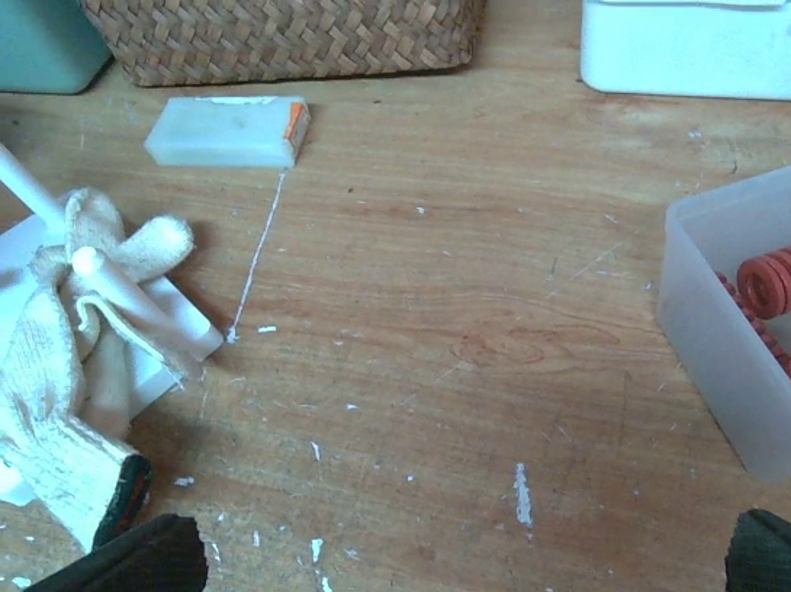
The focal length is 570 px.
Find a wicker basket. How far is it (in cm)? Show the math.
Position in the image: (166, 42)
Endpoints: (109, 43), (472, 43)
Size in the image = 472 − 109 = 363 px
True size ≈ 24.8 cm
Depth = focal length × true size ÷ size in the image = 570 × 24.8 ÷ 363 = 38.9 cm
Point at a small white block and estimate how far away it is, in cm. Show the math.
Position in the image: (201, 131)
Endpoints: (151, 132), (305, 132)
Size in the image = 305 − 151 = 154 px
True size ≈ 10.0 cm
Depth = focal length × true size ÷ size in the image = 570 × 10.0 ÷ 154 = 37.0 cm
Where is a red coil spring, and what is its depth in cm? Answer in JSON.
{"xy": [781, 282], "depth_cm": 24.8}
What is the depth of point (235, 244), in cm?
33.0
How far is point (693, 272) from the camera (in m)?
0.214
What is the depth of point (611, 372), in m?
0.267
